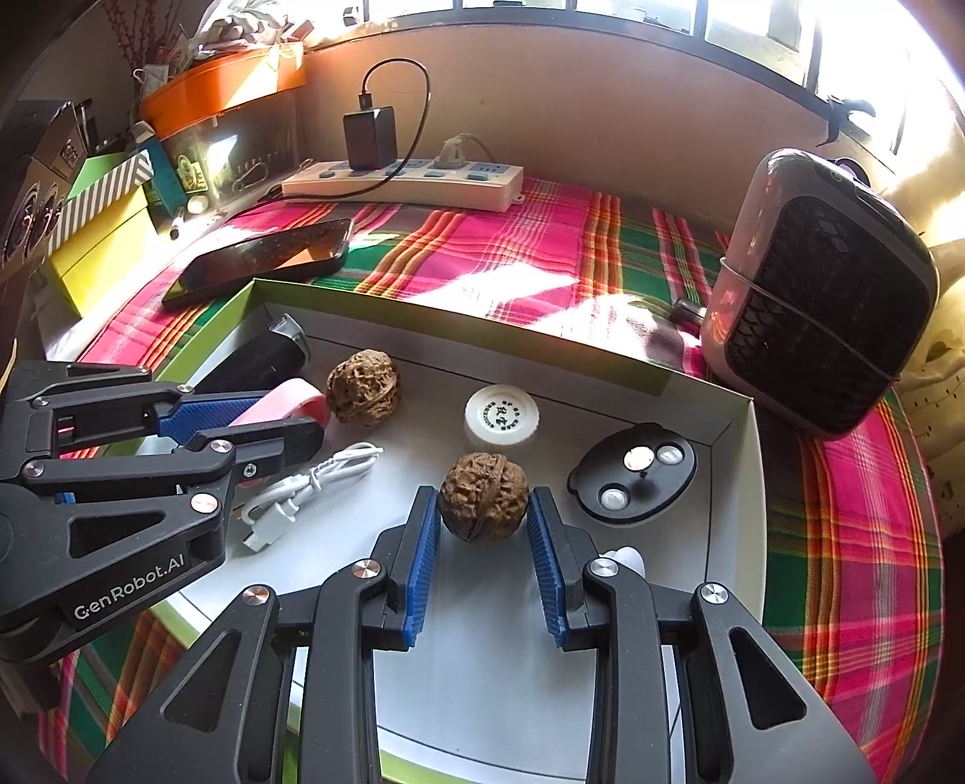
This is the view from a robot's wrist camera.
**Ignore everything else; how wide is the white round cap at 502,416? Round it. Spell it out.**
one inch

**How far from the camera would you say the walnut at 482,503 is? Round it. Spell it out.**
four inches

